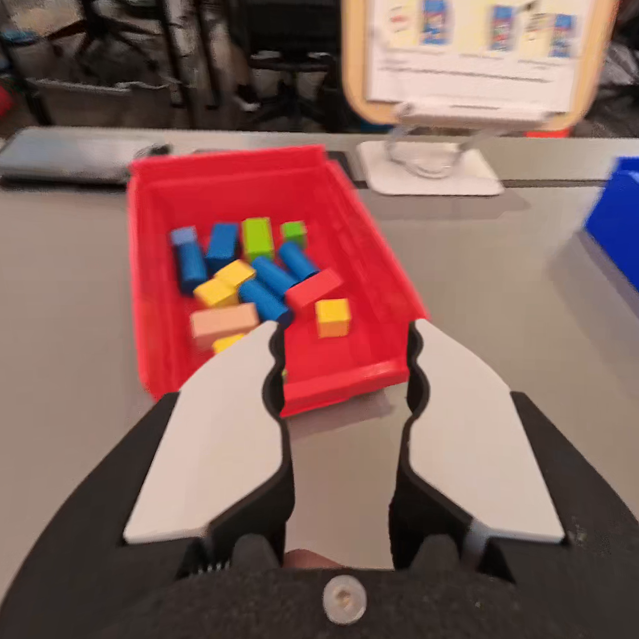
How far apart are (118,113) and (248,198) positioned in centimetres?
224.5

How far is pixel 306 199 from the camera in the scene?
0.49 m

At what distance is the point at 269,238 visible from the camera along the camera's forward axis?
17.62 inches

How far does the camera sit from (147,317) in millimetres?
287

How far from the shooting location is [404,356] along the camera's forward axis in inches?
12.62

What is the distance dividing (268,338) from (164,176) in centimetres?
38.2

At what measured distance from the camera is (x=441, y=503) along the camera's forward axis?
6.1cm

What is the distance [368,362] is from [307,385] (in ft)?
0.32

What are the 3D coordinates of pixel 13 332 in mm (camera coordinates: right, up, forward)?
(-305, -16, 389)

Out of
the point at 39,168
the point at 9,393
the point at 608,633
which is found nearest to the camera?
the point at 608,633

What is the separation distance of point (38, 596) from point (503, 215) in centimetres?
64.1

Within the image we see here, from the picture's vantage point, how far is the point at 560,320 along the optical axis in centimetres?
42.2

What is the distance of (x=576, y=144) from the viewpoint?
729 mm

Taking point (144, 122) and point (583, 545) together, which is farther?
point (144, 122)

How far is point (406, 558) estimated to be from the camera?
25.7cm

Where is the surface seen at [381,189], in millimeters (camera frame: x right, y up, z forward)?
(101, 204, 583)

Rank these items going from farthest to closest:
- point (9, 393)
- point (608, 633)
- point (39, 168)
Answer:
point (39, 168)
point (9, 393)
point (608, 633)

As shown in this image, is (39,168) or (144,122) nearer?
(39,168)

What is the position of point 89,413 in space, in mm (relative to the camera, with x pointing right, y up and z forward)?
(-203, -86, 333)

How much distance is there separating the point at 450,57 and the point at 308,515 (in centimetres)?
53.9

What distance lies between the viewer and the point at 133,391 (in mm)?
349

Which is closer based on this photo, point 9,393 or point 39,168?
point 9,393

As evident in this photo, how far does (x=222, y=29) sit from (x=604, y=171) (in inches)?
133.28
